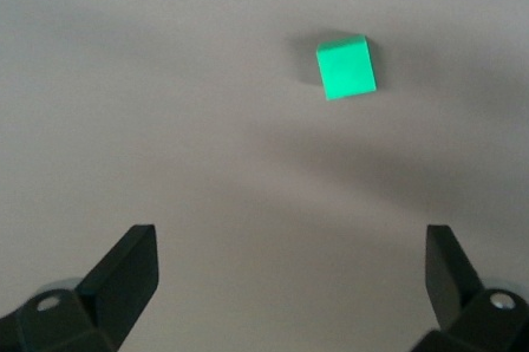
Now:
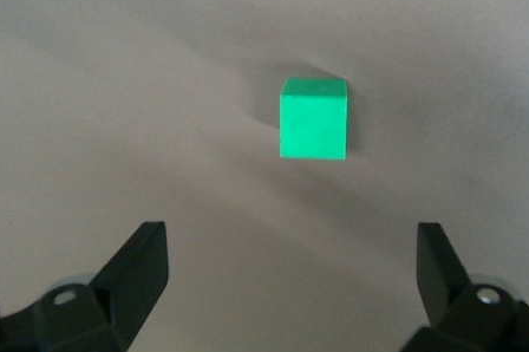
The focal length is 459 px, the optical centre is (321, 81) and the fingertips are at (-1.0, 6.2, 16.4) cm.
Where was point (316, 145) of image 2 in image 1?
[351, 84]
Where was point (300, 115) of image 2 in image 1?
[334, 62]
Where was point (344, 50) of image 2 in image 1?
[357, 12]
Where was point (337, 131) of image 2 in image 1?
[365, 69]
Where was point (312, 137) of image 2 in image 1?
[347, 78]
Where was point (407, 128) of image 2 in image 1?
[420, 63]
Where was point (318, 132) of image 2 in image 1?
[351, 73]
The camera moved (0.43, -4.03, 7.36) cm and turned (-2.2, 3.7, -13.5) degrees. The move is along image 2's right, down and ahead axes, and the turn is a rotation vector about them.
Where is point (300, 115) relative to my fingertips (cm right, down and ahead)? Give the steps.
In image 1: (334, 62)
Lens distortion: small
Without the rotation = (334, 62) rotated by (2.2, -3.7, 13.5) degrees = (311, 45)
Parallax in y = 45 − 115 = -70 px
Pixels from centre = 45 − 81 = -36 px
Depth = (focal length × move down − pixels from centre × move ahead) / parallax = (459 × (-4.03) − (-36) × 7.36) / (-70) = (-1849.77 − (-264.96)) / (-70) = -1584.81 / (-70) = 22.6 cm
Right of the camera = (x − centre x) × depth / focal length = (300 − 321) × 22.6 / 459 = -1.0 cm
Down from the camera = (y − centre y) × depth / focal length = (115 − 81) × 22.6 / 459 = 1.7 cm
From the fingertips = (right, down, depth) − fingertips = (-1.0, 1.7, 22.6) − (-1.0, 6.2, 16.4) = (0.0, -4.5, 6.2) cm
Would the fingertips close on that exact spot? no
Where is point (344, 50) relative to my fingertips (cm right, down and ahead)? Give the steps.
In image 1: (357, 12)
Lens distortion: small
Without the rotation = (357, 12) rotated by (2.2, -3.7, 13.5) degrees = (345, 1)
Parallax in y = 1 − 50 = -49 px
Pixels from centre = 1 − 81 = -80 px
Depth = (focal length × move down − pixels from centre × move ahead) / parallax = (459 × (-4.03) − (-80) × 7.36) / (-49) = (-1849.77 − (-588.8)) / (-49) = -1260.97 / (-49) = 25.7 cm
Right of the camera = (x − centre x) × depth / focal length = (344 − 321) × 25.7 / 459 = 1.3 cm
Down from the camera = (y − centre y) × depth / focal length = (50 − 81) × 25.7 / 459 = -1.7 cm
From the fingertips = (right, down, depth) − fingertips = (1.3, -1.7, 25.7) − (-1.0, 6.2, 16.4) = (2.3, -7.9, 9.3) cm
Would the fingertips close on that exact spot? no
